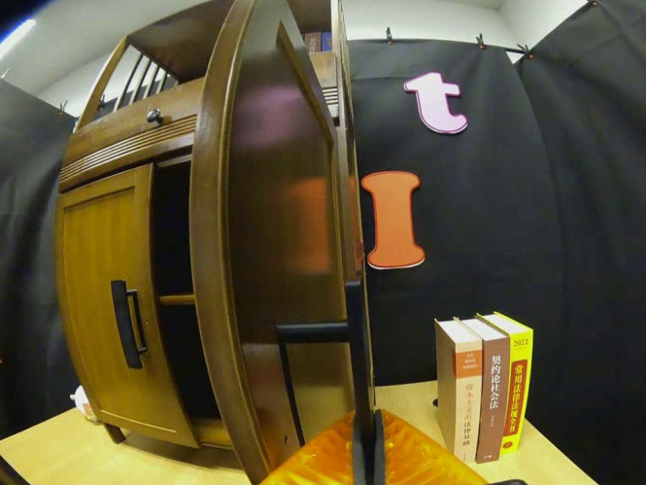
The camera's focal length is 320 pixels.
Prompt: Give the depth of the surface at 593,247 relative to the camera. (in meters) No need to be exact. Format: JSON
Response: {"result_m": 0.70}

Prompt: Estimate the distance from the camera to the surface at 581,251. (in meters) No need to be exact. Format: JSON
Response: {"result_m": 0.74}

Prompt: Range to the surface at 122,135 (meters)? No need to be exact. Format: JSON
Response: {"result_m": 0.45}

Prompt: Which of the surface at 481,408 and the surface at 493,56 is at the front, depth-wise? Format: JSON
Response: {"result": "surface at 481,408"}

Prompt: What's the z-distance of the surface at 437,309 from the camera (meters)? No need to be exact. Format: JSON
Response: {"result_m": 0.88}

Prompt: the depth at the surface at 182,165 (meters)? No need to be exact. Format: JSON
Response: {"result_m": 0.44}

